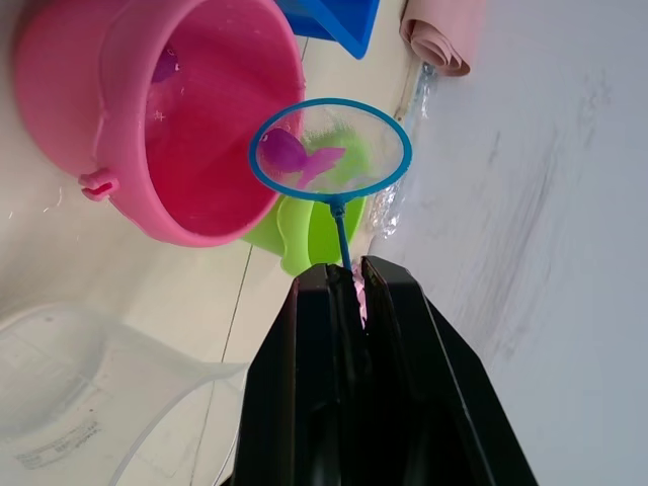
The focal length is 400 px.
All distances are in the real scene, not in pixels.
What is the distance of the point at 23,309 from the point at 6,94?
10.9cm

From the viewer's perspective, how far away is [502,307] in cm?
62.1

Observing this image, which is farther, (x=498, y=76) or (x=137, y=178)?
(x=498, y=76)

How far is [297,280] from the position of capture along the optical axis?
0.080 m

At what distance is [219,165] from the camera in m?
0.207

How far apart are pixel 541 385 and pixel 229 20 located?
638mm

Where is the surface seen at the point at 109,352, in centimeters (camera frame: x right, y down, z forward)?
(-11.4, 6.0, 20.8)

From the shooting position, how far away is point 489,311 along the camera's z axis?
2.058 feet

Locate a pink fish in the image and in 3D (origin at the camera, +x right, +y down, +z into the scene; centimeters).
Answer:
(295, 156), at (-1.4, -3.8, 18.3)

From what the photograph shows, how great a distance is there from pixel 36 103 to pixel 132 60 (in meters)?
0.067

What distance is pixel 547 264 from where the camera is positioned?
599mm

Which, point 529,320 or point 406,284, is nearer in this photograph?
point 406,284

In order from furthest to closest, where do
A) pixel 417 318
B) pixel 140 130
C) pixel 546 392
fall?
pixel 546 392 > pixel 140 130 > pixel 417 318

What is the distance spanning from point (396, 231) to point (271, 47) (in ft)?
1.768

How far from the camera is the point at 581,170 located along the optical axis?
0.591 m

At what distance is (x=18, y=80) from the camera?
0.161 metres

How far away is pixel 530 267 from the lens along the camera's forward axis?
0.610 meters

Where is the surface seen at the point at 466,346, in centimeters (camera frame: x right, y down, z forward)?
(2.4, 1.8, 6.6)
